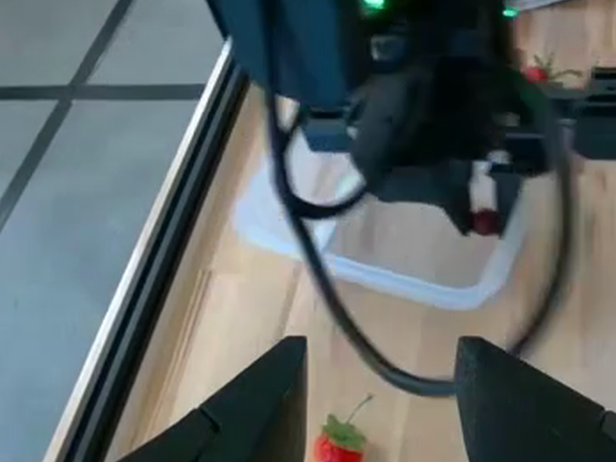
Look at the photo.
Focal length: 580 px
Before approaching the red strawberry located at <339, 450>, the arm must first move 0.01 m to the left and 0.15 m down.
In the pointing direction, the distance still to close between the jaws and the red strawberry located at <339, 450> is 0.16 m.
